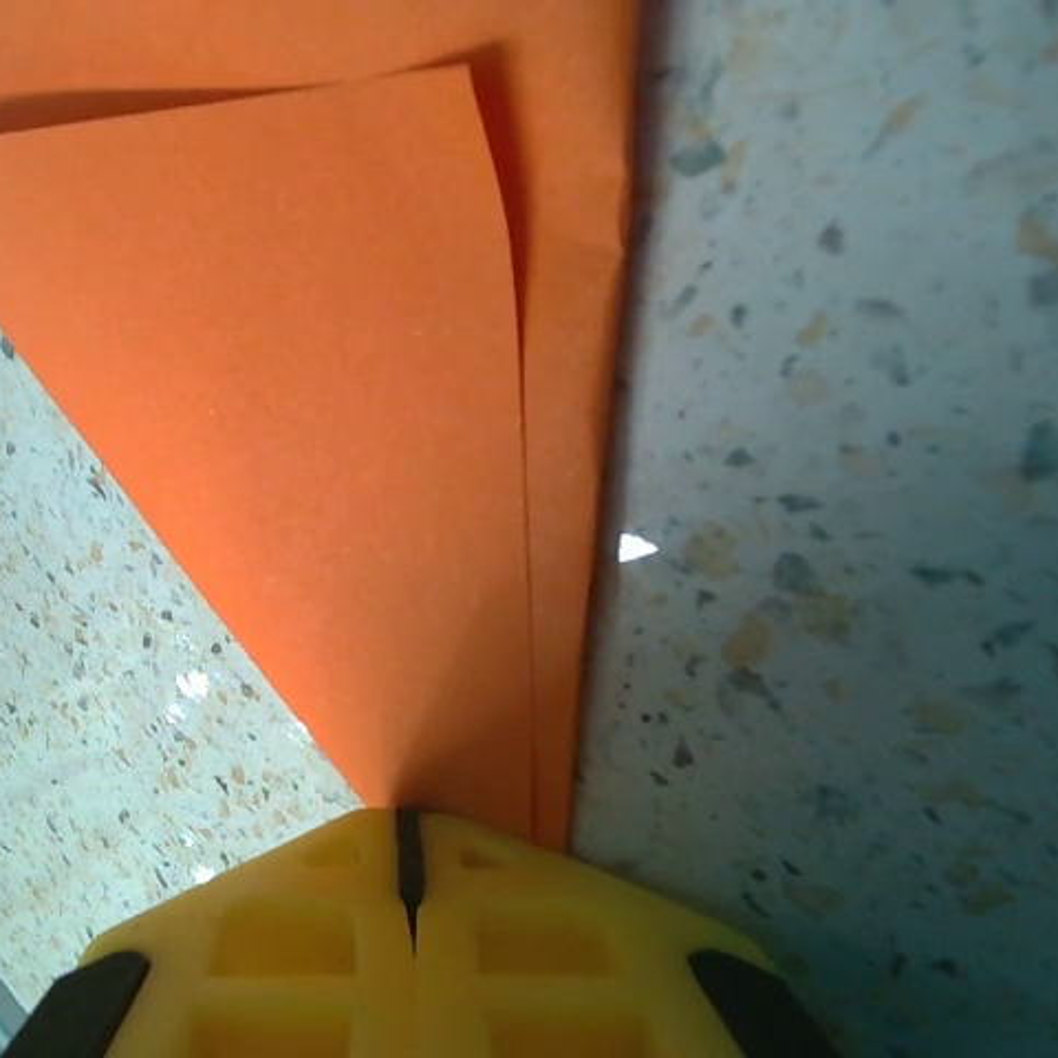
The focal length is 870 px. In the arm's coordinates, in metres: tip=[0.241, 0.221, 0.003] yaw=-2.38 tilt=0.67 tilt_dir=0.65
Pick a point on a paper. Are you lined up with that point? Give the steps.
Paper: pixel (230, 225)
Where the gripper would land, going straight down: (427, 851)
Error right in the picture ≈ -0.019 m
Error up in the picture ≈ 0.064 m
Picture right, in the arm's axes = (cos(yaw), sin(yaw)) = (cos(-2.38), sin(-2.38)) = (-0.724, -0.690)
Picture up, in the arm's axes = (-sin(yaw), cos(yaw)) = (0.690, -0.724)
Move = error right × picture right + error up × picture up = -0.019 × (-0.724, -0.690) + 0.064 × (0.690, -0.724) = (0.058, -0.033) m
Goal = tip + move = (0.241, 0.221) + (0.058, -0.033) = (0.299, 0.188) m
Length of the move = √(0.058² + (-0.033)²) = 0.067 m
Lined up (within 0.02 m)? 0.067 ≥ 0.02, so no
